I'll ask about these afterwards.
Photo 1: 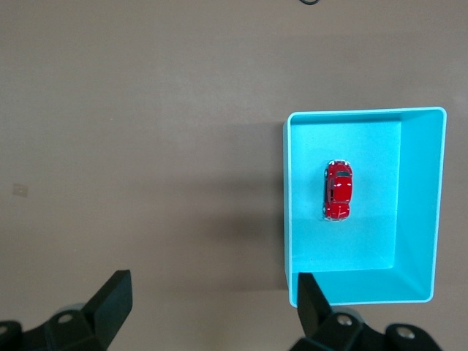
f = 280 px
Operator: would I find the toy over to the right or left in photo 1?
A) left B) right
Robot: B
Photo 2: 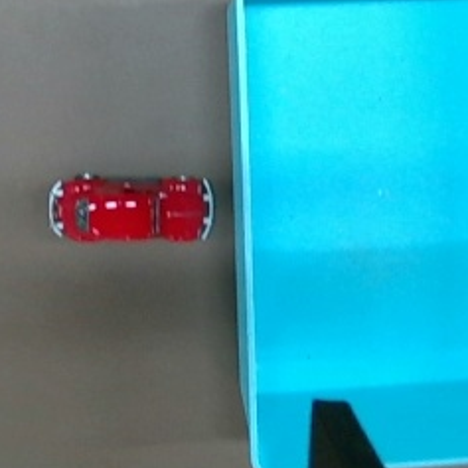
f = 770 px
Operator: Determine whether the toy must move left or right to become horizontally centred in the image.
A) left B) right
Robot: B
